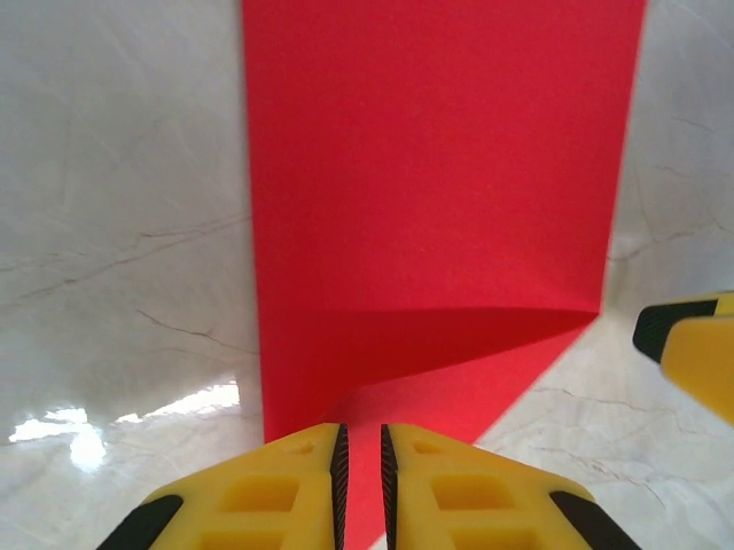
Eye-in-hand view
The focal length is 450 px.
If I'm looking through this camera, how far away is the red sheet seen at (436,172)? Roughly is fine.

It's roughly 12 centimeters from the lens.

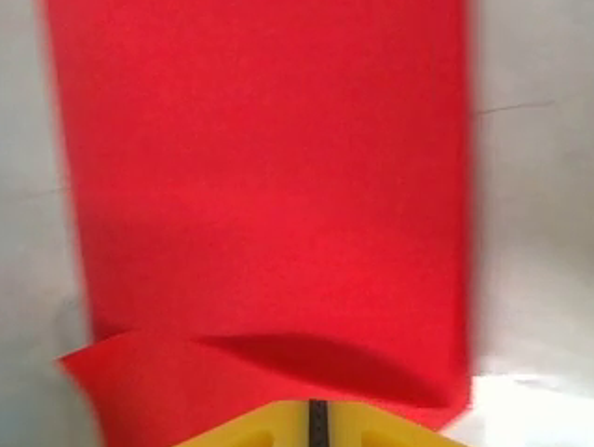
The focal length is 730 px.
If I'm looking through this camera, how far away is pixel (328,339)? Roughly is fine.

It's roughly 14 centimeters from the lens.

